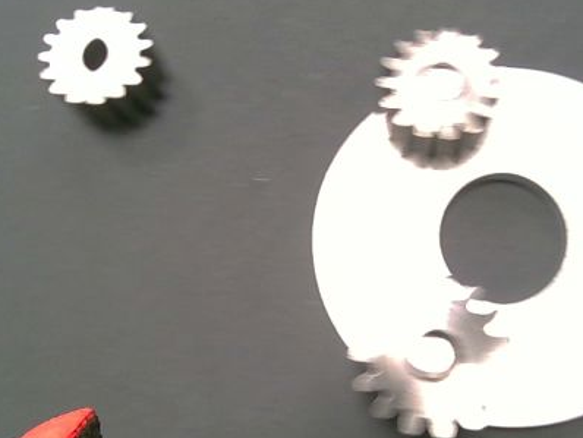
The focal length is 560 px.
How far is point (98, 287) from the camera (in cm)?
22.6
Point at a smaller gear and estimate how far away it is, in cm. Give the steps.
Pixel: (103, 68)
Endpoints: (55, 34), (158, 90)
Size in pixels = √((158 − 55)² + (90 − 34)²) = 117 px
Real size ≈ 4.6 cm
Distance from the camera = focal length × real size ÷ size in pixels = 560 × 4.6 ÷ 117 = 22.0 cm
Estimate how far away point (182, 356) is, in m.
0.219
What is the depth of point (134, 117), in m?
0.236
